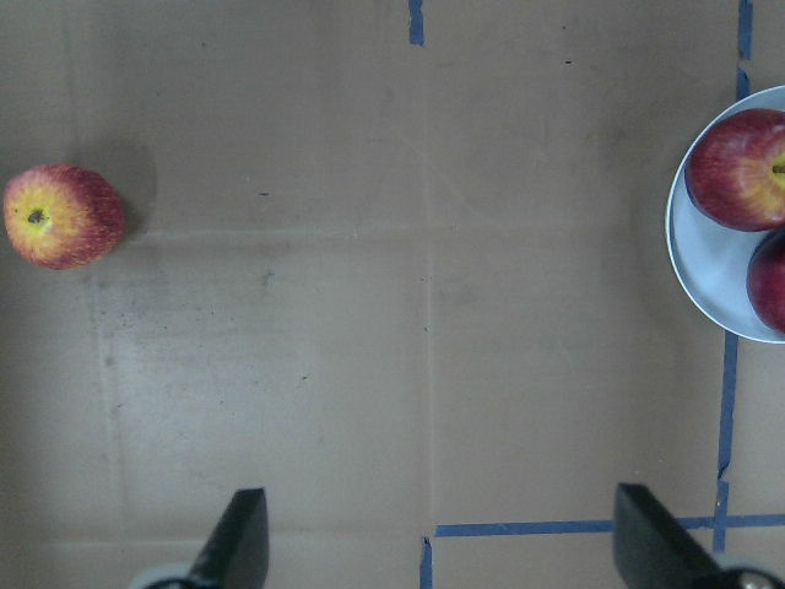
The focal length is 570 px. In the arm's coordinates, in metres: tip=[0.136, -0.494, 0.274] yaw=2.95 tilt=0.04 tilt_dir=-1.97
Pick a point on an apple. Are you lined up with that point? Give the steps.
Apple: pixel (64, 215)
Where the gripper would land: (411, 348)
Gap right in the image ≈ -0.219 m
Gap up in the image ≈ 0.099 m
Image right, in the arm's axes = (cos(yaw), sin(yaw)) = (cos(2.95), sin(2.95)) = (-0.982, 0.190)
Image up, in the arm's axes = (-sin(yaw), cos(yaw)) = (-0.190, -0.982)
Move = gap right · image right + gap up · image up = -0.219 · (-0.982, 0.190) + 0.099 · (-0.190, -0.982) = (0.196, -0.139) m
Goal = tip + move = (0.136, -0.494) + (0.196, -0.139) = (0.332, -0.633) m
Distance to move = √(0.196² + (-0.139)²) = 0.240 m
Lined up (within 0.02 m)? 0.240 ≥ 0.02, so no
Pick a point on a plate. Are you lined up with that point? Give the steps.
Plate: pixel (709, 252)
Where the gripper would land: (411, 348)
Gap right in the image ≈ 0.219 m
Gap up in the image ≈ 0.068 m
Image right, in the arm's axes = (cos(yaw), sin(yaw)) = (cos(2.95), sin(2.95)) = (-0.982, 0.190)
Image up, in the arm's axes = (-sin(yaw), cos(yaw)) = (-0.190, -0.982)
Move = gap right · image right + gap up · image up = 0.219 · (-0.982, 0.190) + 0.068 · (-0.190, -0.982) = (-0.228, -0.025) m
Goal = tip + move = (0.136, -0.494) + (-0.228, -0.025) = (-0.092, -0.519) m
Distance to move = √((-0.228)² + (-0.025)²) = 0.229 m
Lined up (within 0.02 m)? 0.229 ≥ 0.02, so no
